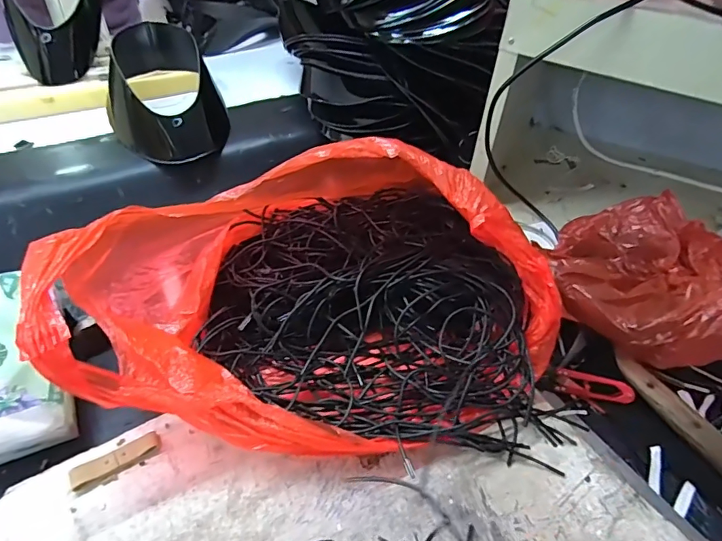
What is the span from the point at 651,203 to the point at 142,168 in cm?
59.3

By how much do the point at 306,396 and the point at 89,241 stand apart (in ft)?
0.654

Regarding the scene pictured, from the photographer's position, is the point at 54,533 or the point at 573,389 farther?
the point at 573,389

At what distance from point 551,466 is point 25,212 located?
57.4cm

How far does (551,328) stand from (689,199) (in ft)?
1.462

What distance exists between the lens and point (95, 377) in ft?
0.954

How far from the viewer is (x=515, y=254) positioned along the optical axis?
37.6 centimetres

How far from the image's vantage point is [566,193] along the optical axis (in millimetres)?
659

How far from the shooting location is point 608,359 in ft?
1.467

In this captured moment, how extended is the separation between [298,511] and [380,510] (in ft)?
0.192

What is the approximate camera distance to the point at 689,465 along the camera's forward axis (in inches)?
15.49

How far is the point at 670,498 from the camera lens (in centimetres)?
37.8

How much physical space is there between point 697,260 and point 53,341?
1.915 ft

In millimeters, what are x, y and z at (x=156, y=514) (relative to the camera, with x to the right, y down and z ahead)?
(-144, 171, 323)

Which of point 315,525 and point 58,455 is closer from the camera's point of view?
point 315,525

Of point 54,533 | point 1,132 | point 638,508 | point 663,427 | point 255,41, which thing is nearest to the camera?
point 54,533

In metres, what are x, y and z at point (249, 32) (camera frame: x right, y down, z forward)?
(-0.203, -0.432, 0.830)

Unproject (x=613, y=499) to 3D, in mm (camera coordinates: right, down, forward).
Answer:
(187, 170, 348)

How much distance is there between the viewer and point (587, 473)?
362 mm

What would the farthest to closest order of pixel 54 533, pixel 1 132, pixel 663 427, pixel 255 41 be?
pixel 255 41 > pixel 1 132 > pixel 663 427 > pixel 54 533

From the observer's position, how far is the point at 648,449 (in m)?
0.399

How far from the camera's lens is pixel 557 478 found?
35.8cm

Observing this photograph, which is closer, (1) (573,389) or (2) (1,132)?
(1) (573,389)
